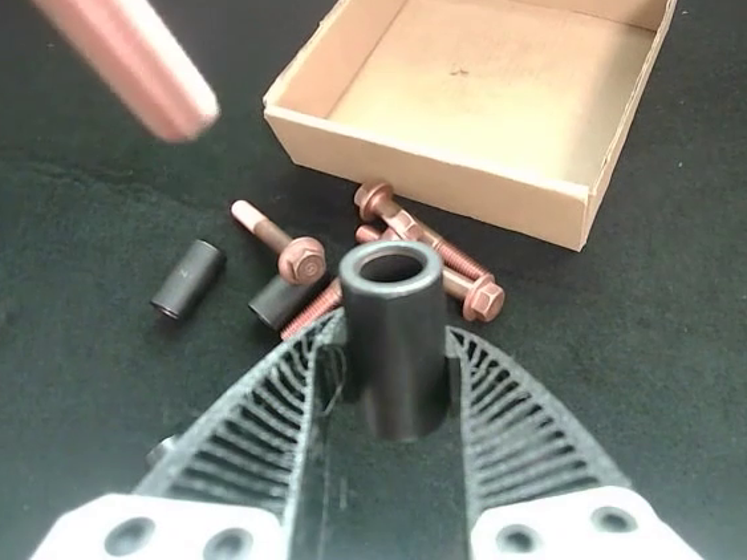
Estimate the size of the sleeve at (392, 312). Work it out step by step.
True span ≈ 4.2 cm
Edges: (390, 240), (398, 441)
Apparent span = √((398 − 390)² + (441 − 240)²) = 201 px
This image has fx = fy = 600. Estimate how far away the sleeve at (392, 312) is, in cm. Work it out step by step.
Distance = focal length × true span / apparent span = 600 × 4.2 / 201 = 12.5 cm
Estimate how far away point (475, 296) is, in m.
0.25
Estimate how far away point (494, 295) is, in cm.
25.2
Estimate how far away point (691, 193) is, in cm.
27.8
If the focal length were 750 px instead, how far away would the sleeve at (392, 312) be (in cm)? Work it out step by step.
Distance = focal length × true span / apparent span = 750 × 4.2 / 201 = 15.7 cm
